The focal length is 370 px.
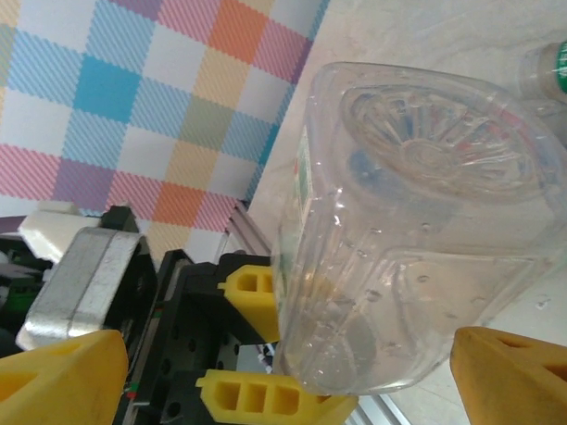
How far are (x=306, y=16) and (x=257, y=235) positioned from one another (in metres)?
0.418

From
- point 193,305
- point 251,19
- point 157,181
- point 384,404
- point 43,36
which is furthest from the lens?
point 157,181

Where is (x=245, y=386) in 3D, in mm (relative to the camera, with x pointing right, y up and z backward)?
(-15, -69, -145)

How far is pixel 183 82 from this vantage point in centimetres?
63.1

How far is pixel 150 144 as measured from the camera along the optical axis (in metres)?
0.651

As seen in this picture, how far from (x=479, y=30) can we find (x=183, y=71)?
17.93 inches

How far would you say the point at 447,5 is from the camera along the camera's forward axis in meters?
0.404

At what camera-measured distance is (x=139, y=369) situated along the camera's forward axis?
158 millimetres

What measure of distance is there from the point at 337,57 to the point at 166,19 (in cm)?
28.2

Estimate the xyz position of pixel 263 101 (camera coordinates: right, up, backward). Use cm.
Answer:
(-3.9, 21.6, -70.8)

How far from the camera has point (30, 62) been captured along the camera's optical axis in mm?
528

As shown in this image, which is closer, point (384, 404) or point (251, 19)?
point (384, 404)

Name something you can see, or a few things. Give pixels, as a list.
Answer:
- clear bottle [408, 248]

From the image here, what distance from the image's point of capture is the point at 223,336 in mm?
205

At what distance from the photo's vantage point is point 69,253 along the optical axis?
121 mm

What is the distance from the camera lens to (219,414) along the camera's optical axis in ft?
0.455

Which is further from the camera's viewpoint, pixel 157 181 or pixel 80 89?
pixel 157 181

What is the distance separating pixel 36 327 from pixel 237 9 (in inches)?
25.07
